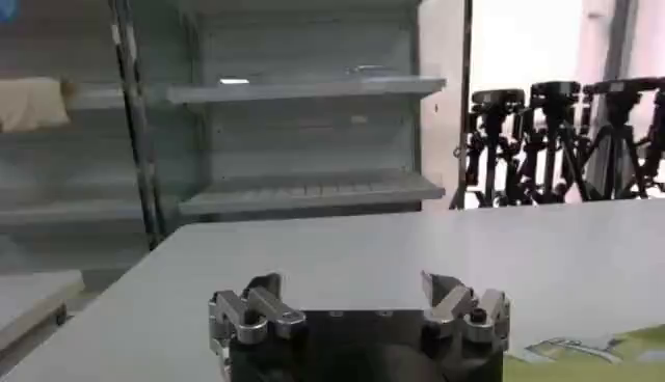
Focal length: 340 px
The picture puts the green shirt at (612, 348) at a depth of 0.3 meters.
The distance from the camera to the surface at (439, 97) is 1.2 meters.
The vector from the surface at (327, 179) to the green shirt at (612, 348) has a length of 1.2 meters.
The surface at (327, 179) sits 1.4 meters from the camera.
